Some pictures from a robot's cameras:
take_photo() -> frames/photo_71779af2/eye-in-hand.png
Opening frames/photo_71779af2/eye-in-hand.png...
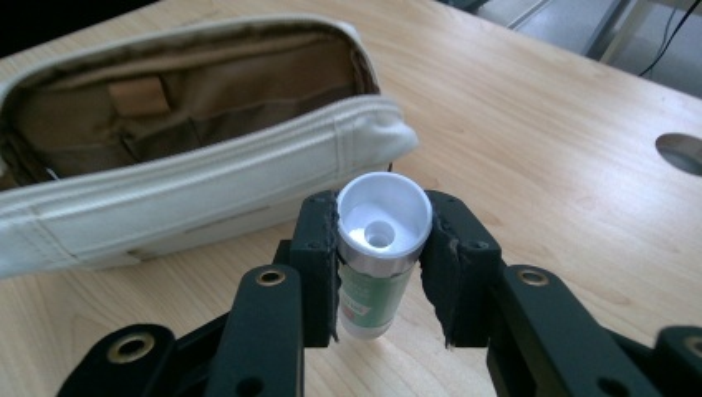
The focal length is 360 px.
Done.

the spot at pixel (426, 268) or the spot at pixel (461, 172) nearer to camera the spot at pixel (426, 268)
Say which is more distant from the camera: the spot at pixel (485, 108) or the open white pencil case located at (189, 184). The more distant is the spot at pixel (485, 108).
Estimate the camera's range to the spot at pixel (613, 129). Somewhere near 0.302 m.
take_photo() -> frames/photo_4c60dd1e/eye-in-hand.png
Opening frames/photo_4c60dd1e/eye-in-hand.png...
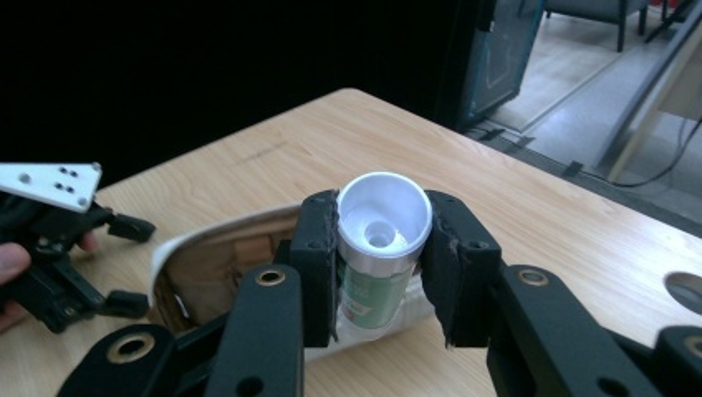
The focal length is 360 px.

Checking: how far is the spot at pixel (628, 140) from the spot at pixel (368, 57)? Just about 1.151 m.
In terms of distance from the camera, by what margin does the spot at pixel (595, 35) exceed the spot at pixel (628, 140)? I'd say 1.304 m.
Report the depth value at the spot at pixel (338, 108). Somewhere near 0.604 m.
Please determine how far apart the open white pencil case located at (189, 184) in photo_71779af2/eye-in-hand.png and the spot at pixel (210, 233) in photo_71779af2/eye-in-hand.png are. Roughly 0.090 m.
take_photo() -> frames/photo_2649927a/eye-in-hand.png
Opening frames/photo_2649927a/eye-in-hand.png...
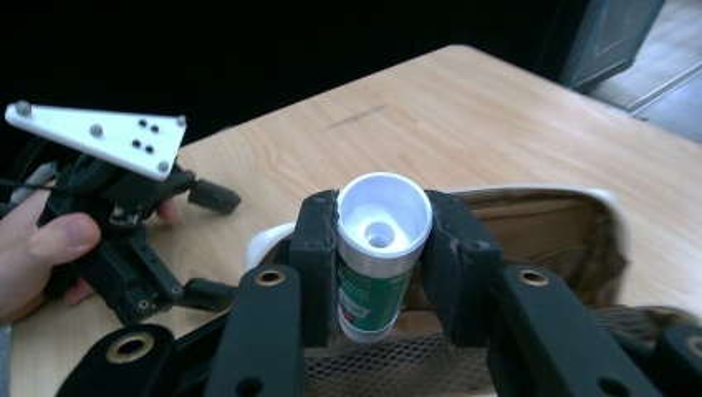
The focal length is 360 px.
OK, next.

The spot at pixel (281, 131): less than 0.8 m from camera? Yes
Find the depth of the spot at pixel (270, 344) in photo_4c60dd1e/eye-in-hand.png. Roughly 0.054 m from the viewpoint.
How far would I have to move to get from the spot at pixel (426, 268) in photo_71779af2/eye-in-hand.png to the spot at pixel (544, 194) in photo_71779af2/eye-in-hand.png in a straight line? About 0.205 m.
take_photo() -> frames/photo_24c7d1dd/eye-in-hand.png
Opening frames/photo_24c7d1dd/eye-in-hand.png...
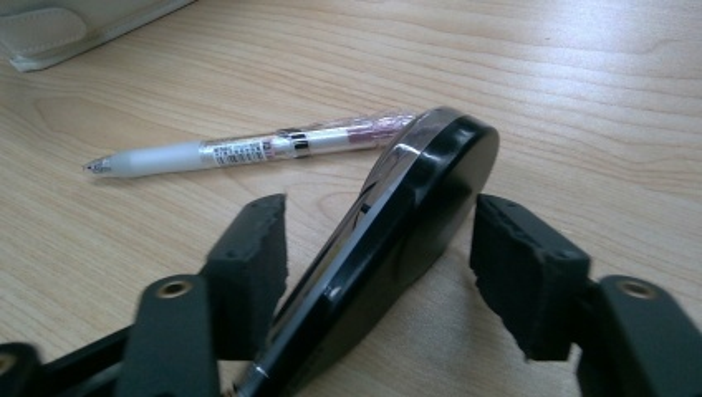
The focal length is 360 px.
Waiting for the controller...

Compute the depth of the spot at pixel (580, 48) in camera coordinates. 0.160 m, roughly.
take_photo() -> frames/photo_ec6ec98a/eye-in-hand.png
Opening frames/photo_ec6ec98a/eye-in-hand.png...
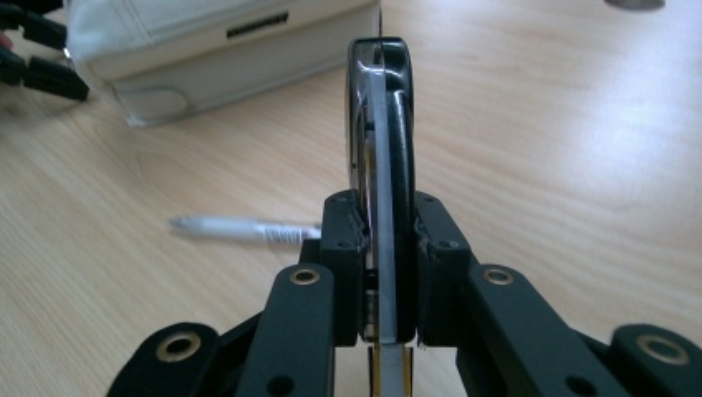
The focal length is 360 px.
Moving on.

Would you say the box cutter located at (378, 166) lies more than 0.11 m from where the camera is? No
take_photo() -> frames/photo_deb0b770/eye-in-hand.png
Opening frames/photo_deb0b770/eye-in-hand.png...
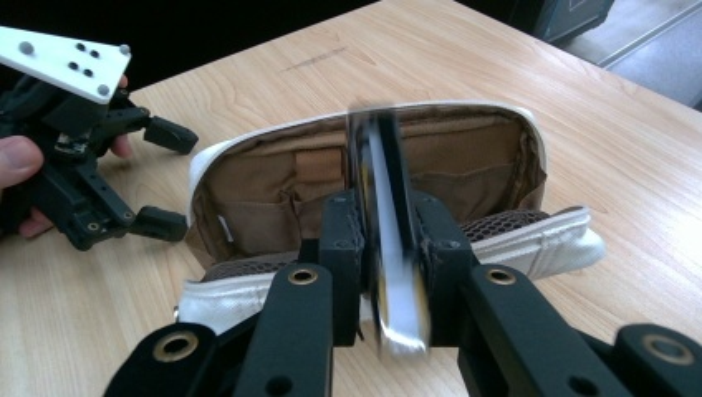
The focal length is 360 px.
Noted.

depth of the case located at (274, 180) Somewhere near 0.210 m.
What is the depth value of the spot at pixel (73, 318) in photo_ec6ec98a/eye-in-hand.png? Roughly 0.173 m from the viewpoint.
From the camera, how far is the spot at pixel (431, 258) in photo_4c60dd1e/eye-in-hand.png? 0.092 m from the camera.
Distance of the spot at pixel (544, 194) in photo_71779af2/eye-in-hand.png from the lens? 0.259 m or so.
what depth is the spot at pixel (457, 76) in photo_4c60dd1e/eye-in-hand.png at Close to 1.399 m.
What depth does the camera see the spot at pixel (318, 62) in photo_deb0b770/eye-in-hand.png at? I'd estimate 0.420 m.
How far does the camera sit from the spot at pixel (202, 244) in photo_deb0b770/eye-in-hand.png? It's roughly 0.217 m from the lens.
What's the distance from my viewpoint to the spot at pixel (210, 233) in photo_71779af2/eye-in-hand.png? 0.220 m or so.
